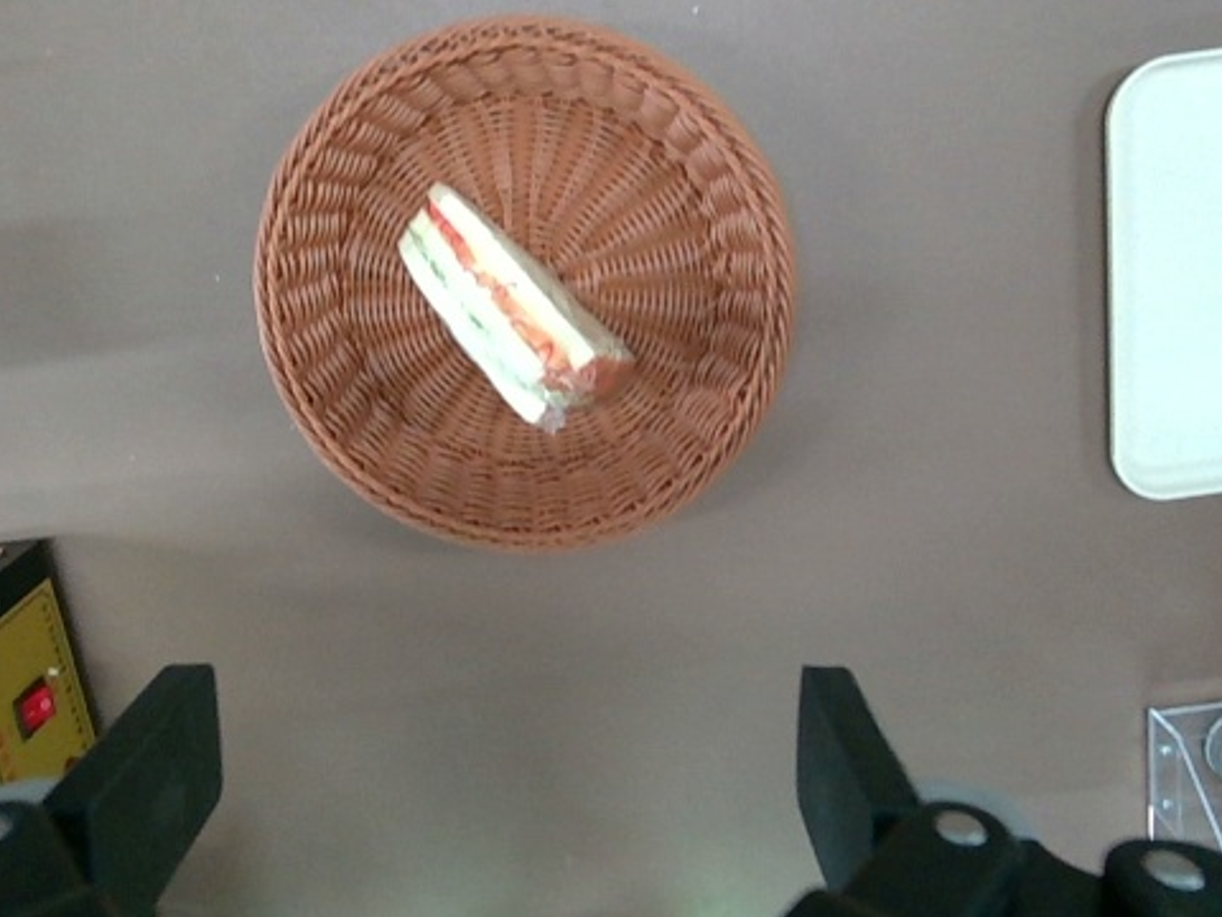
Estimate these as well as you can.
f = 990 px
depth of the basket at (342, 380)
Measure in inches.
about 22.6 in
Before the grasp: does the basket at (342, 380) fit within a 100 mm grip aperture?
no
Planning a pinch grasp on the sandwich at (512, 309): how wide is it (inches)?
about 2.3 in
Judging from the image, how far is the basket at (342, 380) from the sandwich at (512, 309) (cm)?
about 13.5 cm
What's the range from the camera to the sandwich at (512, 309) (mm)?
about 498 mm
